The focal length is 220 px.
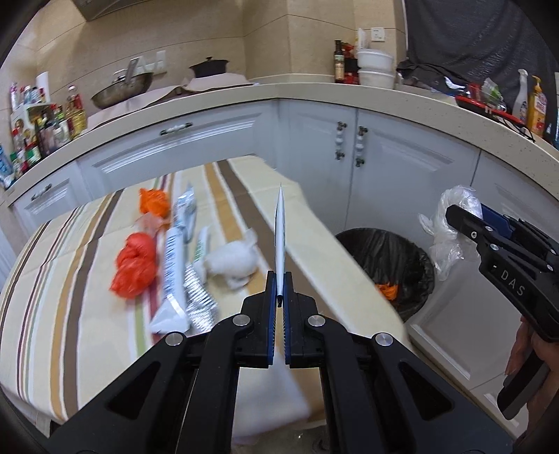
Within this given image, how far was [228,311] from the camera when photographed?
18.8cm

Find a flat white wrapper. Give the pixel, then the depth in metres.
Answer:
[280, 241], 0.135 metres

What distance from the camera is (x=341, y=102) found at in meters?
0.505

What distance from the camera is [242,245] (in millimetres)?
221

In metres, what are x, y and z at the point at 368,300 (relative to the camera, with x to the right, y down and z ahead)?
(0.085, 0.072, 0.187)

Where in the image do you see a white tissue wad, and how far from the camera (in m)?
[234, 262], 0.210 m

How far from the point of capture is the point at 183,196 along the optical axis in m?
0.312

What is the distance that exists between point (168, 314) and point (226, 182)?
0.295 meters

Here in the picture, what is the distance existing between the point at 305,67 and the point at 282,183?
787 millimetres

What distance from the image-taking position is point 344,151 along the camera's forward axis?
0.604 meters

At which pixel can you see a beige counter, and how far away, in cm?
(314, 91), 56.7 cm

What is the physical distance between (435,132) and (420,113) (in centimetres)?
5.4

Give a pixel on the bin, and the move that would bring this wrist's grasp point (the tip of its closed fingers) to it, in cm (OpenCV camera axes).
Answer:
(388,265), offset (28.5, 7.2, 38.4)

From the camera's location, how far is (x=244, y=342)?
7.1 cm

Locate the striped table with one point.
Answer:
(87,314)

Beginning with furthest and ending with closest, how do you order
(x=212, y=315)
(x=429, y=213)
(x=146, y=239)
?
(x=429, y=213) > (x=146, y=239) > (x=212, y=315)

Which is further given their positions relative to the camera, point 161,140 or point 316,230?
point 161,140

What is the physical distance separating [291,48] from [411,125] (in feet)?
2.280

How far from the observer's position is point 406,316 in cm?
33.6

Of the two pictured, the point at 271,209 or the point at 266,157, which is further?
the point at 266,157

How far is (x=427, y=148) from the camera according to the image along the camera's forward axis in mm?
373

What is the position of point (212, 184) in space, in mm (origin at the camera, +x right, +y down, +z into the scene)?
(-134, -82, 405)
